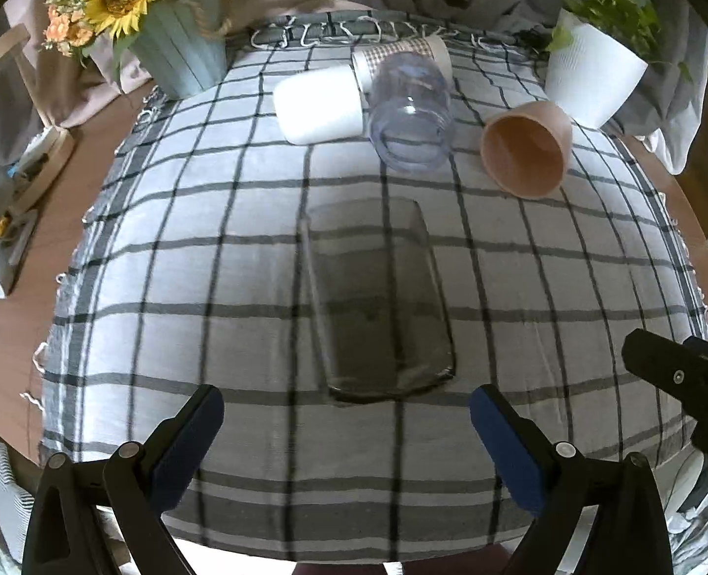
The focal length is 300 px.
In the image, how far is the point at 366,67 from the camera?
241 mm

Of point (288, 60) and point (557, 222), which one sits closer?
point (557, 222)

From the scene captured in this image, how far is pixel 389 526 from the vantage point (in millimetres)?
129

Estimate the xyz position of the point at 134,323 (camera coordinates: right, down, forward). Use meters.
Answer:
(-0.160, 0.025, 0.178)

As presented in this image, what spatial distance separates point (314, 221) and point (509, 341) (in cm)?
15.4

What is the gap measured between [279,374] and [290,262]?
7.3 centimetres

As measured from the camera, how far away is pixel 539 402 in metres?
0.155

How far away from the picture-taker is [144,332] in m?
0.175

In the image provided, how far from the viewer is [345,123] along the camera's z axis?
212mm

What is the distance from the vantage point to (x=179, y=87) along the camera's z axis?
28.6 cm

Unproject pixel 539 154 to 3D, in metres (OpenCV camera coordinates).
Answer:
(0.169, -0.123, 0.218)

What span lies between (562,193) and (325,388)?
0.267m

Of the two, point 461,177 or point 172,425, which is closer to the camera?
point 172,425

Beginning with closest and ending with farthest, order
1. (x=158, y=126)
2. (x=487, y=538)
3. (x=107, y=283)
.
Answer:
(x=487, y=538) → (x=107, y=283) → (x=158, y=126)

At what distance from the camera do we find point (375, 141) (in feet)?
0.671

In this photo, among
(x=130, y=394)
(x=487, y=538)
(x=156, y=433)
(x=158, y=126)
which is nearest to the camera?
(x=156, y=433)

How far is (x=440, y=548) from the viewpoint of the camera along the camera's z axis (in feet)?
0.396

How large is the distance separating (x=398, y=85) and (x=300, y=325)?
0.182 m

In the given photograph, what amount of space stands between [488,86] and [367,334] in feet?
1.190

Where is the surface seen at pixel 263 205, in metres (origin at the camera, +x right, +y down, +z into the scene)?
(-0.068, -0.063, 0.216)

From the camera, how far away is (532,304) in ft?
0.597

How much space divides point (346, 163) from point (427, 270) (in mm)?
112
